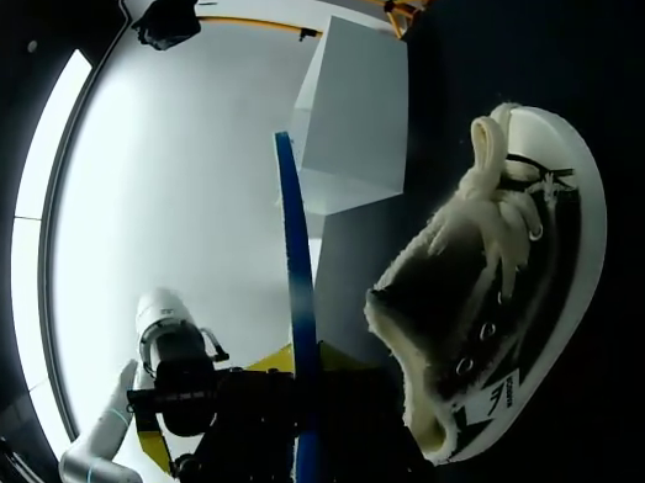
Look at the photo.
From this vantage point, how far off is point (132, 316) in metres? Digits only. 1.31
How far is point (243, 361) from me, looking through this camera in metres? Digits only. 1.46
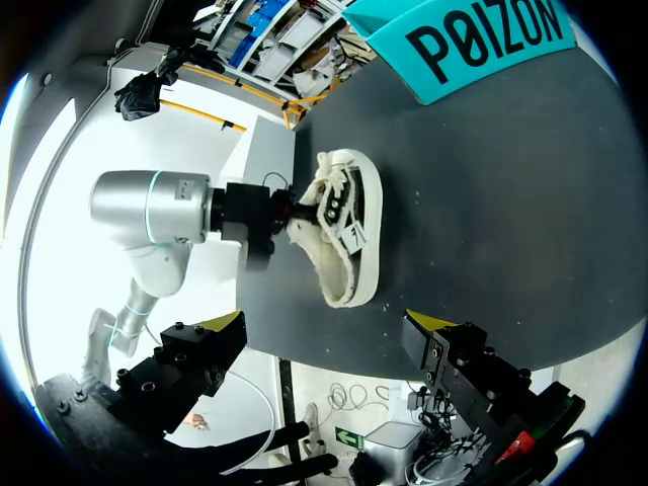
From this vantage point, how far off is point (214, 229) in metres? Digits only. 0.25
How far is point (203, 260) from me, looking through this camera in metres? Digits only. 1.39
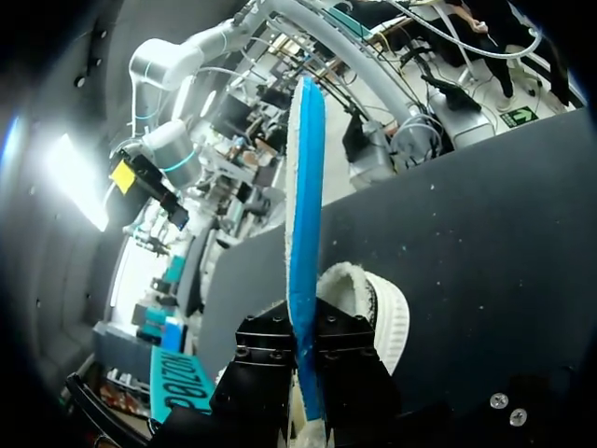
From this vantage point, how far off is the shoe at (377, 302) in metres? Digits only. 0.11
How far is point (297, 231) from me, looking through this camera in metres? Digits only. 0.07
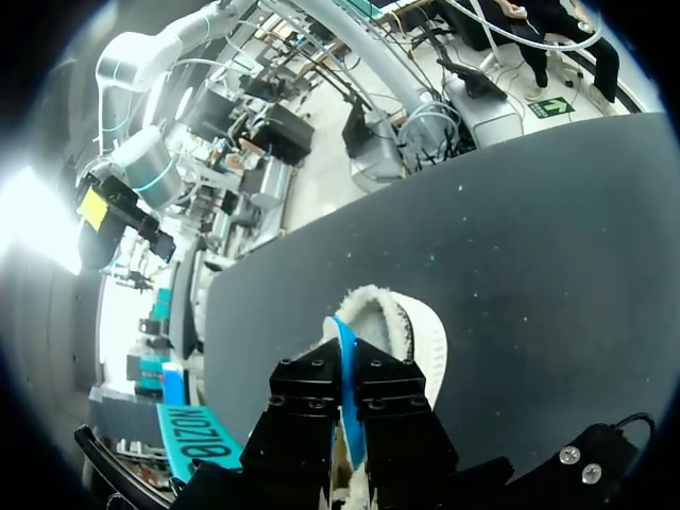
From this vantage point, how far off is point (375, 189) in metres? Digits only. 1.01
How far is point (480, 397) from me, looking through this camera in metres? Digits only. 0.11
